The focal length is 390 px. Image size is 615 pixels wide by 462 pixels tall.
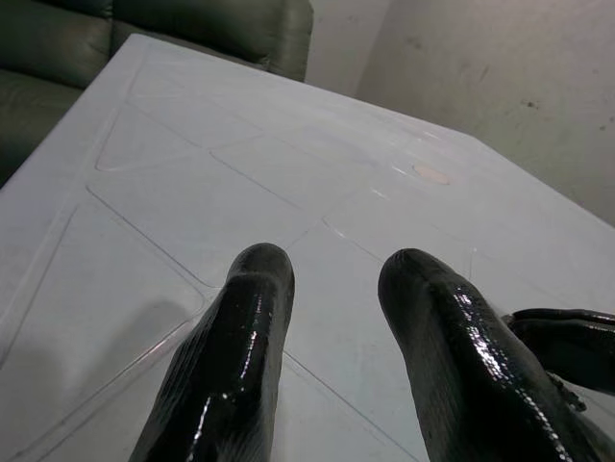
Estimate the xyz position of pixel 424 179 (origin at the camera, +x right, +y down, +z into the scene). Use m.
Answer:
(0.132, -0.058, 0.468)

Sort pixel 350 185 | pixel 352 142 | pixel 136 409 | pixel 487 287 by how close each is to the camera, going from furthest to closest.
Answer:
1. pixel 352 142
2. pixel 350 185
3. pixel 487 287
4. pixel 136 409

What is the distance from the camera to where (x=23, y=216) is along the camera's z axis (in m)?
0.178

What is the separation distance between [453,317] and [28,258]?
16.7 centimetres

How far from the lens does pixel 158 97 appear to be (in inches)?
15.62

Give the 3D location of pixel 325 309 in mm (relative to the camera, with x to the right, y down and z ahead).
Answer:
(5, 41, 194)

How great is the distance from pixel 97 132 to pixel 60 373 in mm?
212

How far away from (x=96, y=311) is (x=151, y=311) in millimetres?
20

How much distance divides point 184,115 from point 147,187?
16.3cm

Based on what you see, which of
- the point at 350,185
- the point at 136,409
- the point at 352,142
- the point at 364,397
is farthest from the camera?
the point at 352,142

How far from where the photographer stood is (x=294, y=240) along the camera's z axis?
0.243m

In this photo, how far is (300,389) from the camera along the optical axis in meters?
0.148

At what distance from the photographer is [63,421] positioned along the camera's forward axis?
0.110 metres

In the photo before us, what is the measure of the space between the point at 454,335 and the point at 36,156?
0.823ft

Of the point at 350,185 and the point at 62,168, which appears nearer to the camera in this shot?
the point at 62,168

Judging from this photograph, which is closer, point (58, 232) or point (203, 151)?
point (58, 232)

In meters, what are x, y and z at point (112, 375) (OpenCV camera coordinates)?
(-0.067, 0.049, 0.127)

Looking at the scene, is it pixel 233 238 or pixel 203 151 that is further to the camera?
pixel 203 151

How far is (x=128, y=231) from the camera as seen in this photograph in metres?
0.195

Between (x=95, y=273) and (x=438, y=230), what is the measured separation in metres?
0.267

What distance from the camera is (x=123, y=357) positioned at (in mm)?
134

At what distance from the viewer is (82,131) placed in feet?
0.897

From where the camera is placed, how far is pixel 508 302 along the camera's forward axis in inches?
10.50
